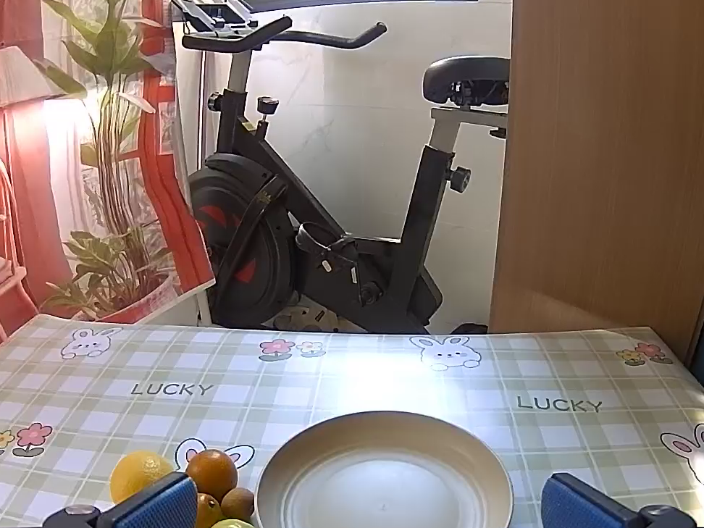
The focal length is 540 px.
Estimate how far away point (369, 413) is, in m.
0.474
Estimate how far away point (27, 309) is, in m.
1.004
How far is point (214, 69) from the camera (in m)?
1.526
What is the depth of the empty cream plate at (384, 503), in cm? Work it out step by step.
True size ≈ 19.2 cm
Opposite edges: (257, 504), (513, 504)
Size in the image = 513 - 257 = 256 px
Depth = focal length · true size / size in the image = 540 · 19.2 / 256 = 40.5 cm
